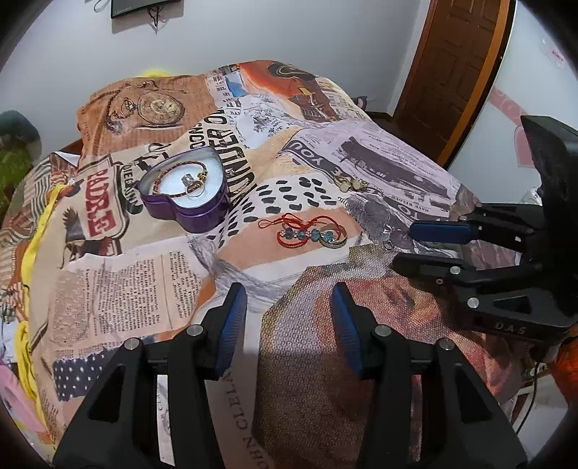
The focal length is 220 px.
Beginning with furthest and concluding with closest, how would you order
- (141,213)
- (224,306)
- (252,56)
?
1. (252,56)
2. (141,213)
3. (224,306)

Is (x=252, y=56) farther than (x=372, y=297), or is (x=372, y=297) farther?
(x=252, y=56)

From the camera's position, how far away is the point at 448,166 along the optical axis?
1001mm

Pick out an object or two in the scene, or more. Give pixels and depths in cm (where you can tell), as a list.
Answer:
- purple heart-shaped tin [188, 188]: 20.8 cm
- wooden door [455, 72]
- bedspread [361, 152]: 29.8 cm

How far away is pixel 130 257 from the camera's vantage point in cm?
17.7

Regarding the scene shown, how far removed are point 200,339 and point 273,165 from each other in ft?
0.621

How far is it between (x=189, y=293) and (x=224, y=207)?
9.0cm

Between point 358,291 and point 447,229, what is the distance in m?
0.091

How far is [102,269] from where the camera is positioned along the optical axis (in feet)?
0.520

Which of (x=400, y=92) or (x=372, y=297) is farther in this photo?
(x=400, y=92)

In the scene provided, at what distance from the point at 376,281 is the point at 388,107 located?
236.1cm

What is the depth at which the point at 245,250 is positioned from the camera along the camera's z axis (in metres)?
0.155

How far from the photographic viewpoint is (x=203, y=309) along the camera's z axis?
131 mm

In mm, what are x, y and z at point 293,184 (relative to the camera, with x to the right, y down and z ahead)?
(4, -44, 202)

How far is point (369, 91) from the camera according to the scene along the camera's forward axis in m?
1.615

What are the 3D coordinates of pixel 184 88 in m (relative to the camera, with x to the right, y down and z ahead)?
(-0.320, -0.441, 0.516)

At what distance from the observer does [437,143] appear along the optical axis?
1489mm

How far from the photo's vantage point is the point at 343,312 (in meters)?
0.089
